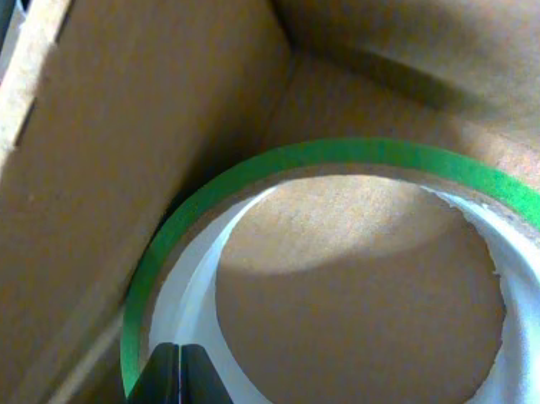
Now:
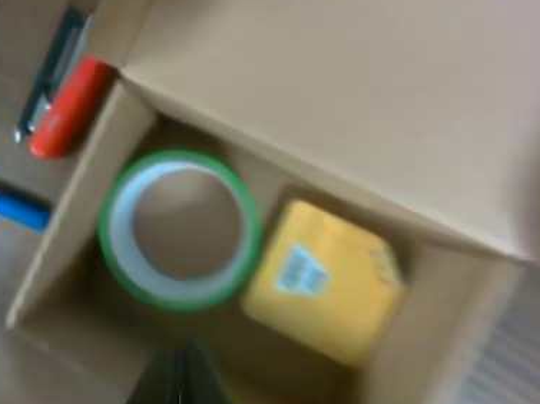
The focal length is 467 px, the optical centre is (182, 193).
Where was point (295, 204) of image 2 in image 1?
out of view
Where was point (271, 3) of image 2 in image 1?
out of view
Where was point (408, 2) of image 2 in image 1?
out of view
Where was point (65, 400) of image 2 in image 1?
out of view
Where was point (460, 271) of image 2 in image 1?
out of view
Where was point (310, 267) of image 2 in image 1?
out of view
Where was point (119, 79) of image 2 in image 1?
out of view
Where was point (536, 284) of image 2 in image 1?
out of view
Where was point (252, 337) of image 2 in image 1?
out of view
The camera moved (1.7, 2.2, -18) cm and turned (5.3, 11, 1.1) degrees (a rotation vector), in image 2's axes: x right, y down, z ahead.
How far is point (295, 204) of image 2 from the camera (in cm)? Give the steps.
Match in image 1: out of view, so can't triangulate
Depth by eye ≈ 29.0 cm
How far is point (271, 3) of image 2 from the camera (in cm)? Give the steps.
Match in image 1: out of view, so can't triangulate
Depth by eye ≈ 20.1 cm
